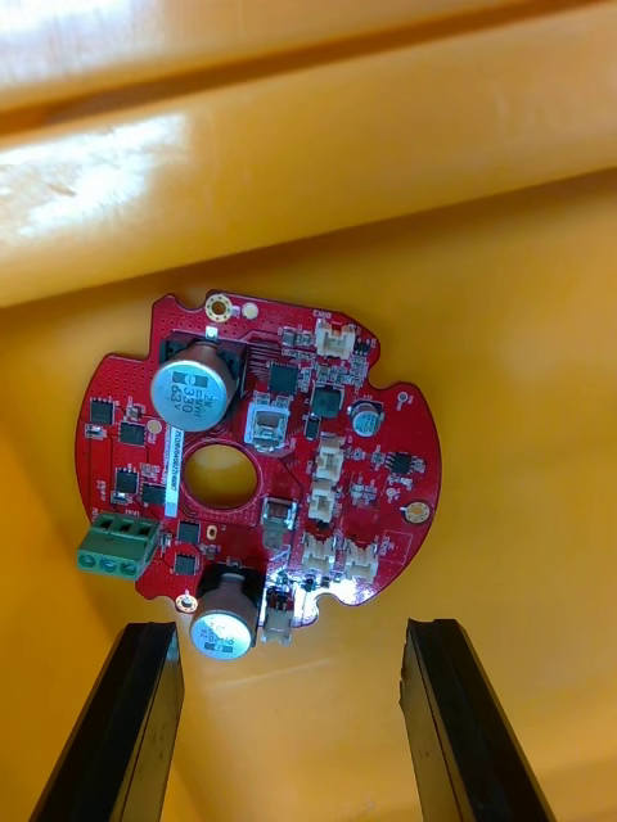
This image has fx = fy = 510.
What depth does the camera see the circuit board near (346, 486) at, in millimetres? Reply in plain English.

The circuit board near (346, 486) is at a depth of 124 millimetres.

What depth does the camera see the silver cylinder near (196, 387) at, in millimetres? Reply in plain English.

The silver cylinder near (196, 387) is at a depth of 101 millimetres.

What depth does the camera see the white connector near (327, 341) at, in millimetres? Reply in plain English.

The white connector near (327, 341) is at a depth of 106 millimetres.

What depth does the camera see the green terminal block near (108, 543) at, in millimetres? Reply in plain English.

The green terminal block near (108, 543) is at a depth of 123 millimetres.

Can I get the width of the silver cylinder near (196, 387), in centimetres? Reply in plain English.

The silver cylinder near (196, 387) is roughly 1.7 centimetres across.

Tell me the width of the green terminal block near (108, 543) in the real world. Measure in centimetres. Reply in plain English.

The physical width of the green terminal block near (108, 543) comes out to 1.7 centimetres.

